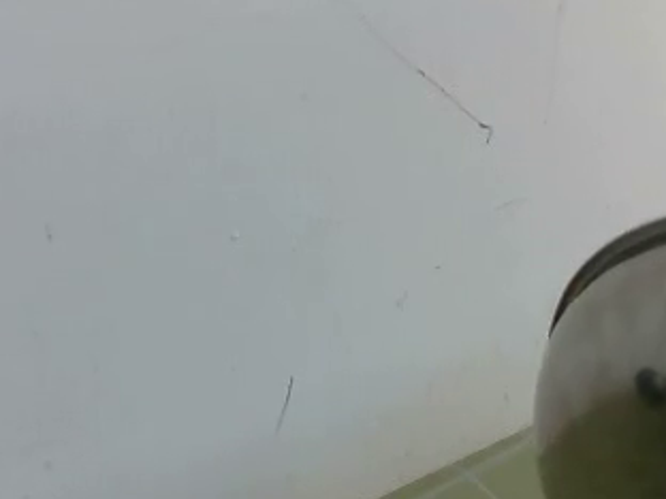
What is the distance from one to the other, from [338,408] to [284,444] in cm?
3.1

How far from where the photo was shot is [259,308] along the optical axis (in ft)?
1.801

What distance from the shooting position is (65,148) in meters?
0.468

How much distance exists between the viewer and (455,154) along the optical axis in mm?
570

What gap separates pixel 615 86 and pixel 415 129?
114mm

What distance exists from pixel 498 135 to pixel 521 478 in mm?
235

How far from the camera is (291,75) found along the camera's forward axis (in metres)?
0.507

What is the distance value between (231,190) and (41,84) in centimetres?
9.6

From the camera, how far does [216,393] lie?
21.91 inches

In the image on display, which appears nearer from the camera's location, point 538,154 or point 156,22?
point 156,22

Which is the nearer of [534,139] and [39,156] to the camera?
[39,156]

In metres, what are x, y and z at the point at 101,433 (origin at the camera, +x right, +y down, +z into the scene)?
(-0.097, 0.077, 0.533)

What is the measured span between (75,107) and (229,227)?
89 millimetres

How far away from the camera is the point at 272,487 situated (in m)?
0.596

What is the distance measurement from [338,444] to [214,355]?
0.308ft

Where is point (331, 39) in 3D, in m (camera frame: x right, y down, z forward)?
(0.000, -0.081, 0.509)

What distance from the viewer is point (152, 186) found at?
496 millimetres

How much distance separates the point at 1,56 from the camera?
438 millimetres

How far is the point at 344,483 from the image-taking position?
0.623 meters

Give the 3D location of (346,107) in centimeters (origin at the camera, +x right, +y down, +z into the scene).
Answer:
(0.6, -5.7, 52.9)
